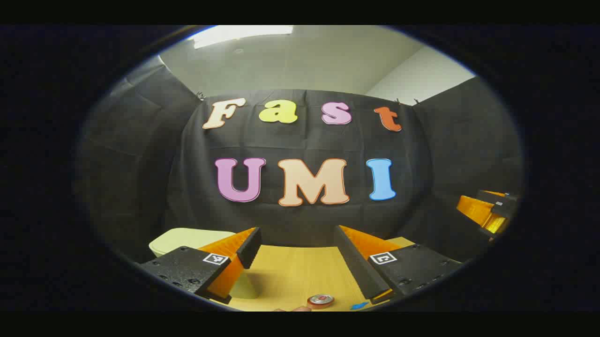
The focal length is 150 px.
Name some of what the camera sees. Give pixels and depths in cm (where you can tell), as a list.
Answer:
- pop can (320, 300)
- small blue scrap (359, 306)
- wooden worktop (290, 276): 49.1 cm

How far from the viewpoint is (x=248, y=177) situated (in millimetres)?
733

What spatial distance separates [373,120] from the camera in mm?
815

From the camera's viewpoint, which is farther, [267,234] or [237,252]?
[267,234]

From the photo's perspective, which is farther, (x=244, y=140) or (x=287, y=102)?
(x=287, y=102)

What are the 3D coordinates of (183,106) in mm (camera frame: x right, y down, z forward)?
(-855, -530, 737)

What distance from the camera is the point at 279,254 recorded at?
0.66m

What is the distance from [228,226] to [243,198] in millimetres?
234

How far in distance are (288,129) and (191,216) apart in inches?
35.25

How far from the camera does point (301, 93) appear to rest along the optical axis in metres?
0.95

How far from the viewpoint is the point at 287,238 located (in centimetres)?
71.5

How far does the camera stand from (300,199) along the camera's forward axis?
714mm

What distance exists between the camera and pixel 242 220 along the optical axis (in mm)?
726

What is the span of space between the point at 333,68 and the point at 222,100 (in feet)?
5.41

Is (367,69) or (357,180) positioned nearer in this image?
(357,180)

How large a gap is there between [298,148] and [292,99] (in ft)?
1.49

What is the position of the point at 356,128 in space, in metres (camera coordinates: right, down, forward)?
(0.332, -0.281, 0.799)

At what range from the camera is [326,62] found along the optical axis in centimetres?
149.0
